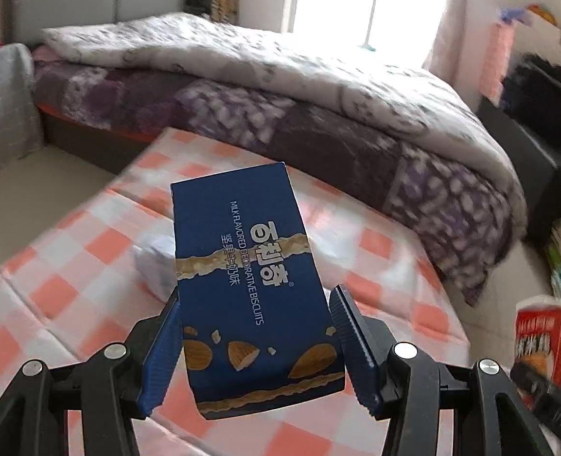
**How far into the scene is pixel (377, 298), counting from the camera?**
Approximately 37.5 cm.

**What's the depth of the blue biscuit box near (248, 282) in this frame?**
I'd estimate 10.4 cm.

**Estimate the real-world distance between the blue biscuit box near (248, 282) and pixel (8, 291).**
Straight line: 39.2 cm.

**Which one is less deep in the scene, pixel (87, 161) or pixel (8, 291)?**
I'd say pixel (8, 291).

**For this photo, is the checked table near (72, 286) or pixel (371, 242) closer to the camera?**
The checked table near (72, 286) is the nearer one.

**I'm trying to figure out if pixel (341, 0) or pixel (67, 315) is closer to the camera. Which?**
Pixel (67, 315).

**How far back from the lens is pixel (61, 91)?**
It's 77.8 cm away.

